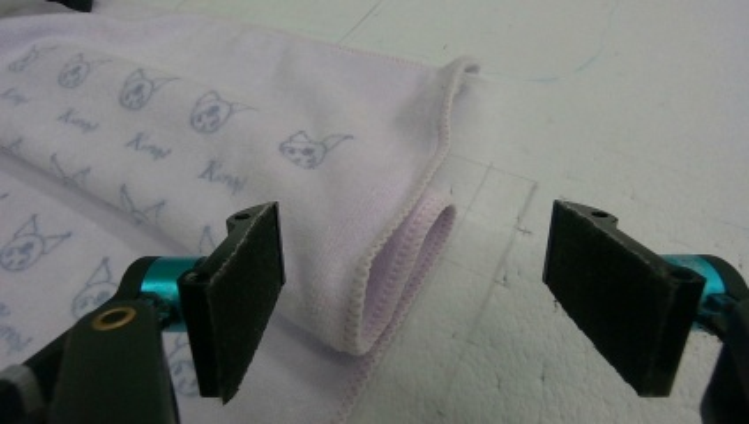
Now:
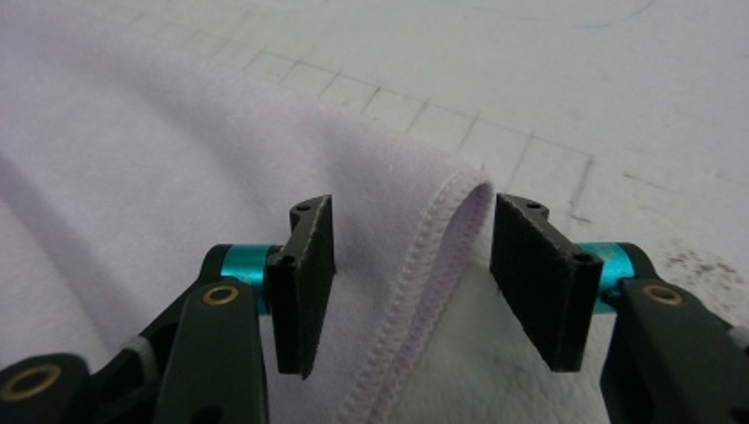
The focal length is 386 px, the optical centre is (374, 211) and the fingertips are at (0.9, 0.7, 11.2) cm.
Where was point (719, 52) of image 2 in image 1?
[641, 101]
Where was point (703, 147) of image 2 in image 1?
[623, 176]
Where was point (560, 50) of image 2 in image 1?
[517, 99]
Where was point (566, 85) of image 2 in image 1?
[519, 127]
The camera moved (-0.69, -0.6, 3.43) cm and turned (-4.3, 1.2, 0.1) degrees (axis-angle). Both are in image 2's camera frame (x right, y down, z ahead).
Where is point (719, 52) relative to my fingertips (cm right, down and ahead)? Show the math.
In image 1: (641, 101)
Lens distortion: small
With the camera's turn undone = (641, 101) rotated by (4.3, -1.2, -0.1) degrees = (635, 70)
Disparity in x = 635 − 719 = -84 px
Pixels from centre = 635 − 374 = 261 px
Depth = (focal length × move right − pixels from centre × move ahead) / disparity = (386 × (-0.69) − 261 × 3.43) / (-84) = (-266.34 − 895.23) / (-84) = -1161.57 / (-84) = 13.8 cm
Right of the camera ≈ 12.5 cm
Down from the camera ≈ -5.8 cm
Offset = (right, down, depth) − fingertips = (12.5, -5.8, 13.8) − (0.9, 0.7, 11.2) = (11.6, -6.5, 2.6) cm
If I closed now, would that point be between the fingertips? no
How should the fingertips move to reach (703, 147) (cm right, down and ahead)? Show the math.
In image 1: (623, 176)
Lens distortion: small
With the camera's turn undone = (623, 176) rotated by (4.3, -1.2, -0.1) degrees = (614, 147)
Disparity in x = 614 − 703 = -89 px
Pixels from centre = 614 − 374 = 240 px
Depth = (focal length × move right − pixels from centre × move ahead) / disparity = (386 × (-0.69) − 240 × 3.43) / (-89) = (-266.34 − 823.2) / (-89) = -1089.54 / (-89) = 12.2 cm
Right of the camera ≈ 10.6 cm
Down from the camera ≈ -2.0 cm
Offset = (right, down, depth) − fingertips = (10.6, -2.0, 12.2) − (0.9, 0.7, 11.2) = (9.7, -2.7, 1.0) cm
If I closed now, would that point be between the fingertips? no
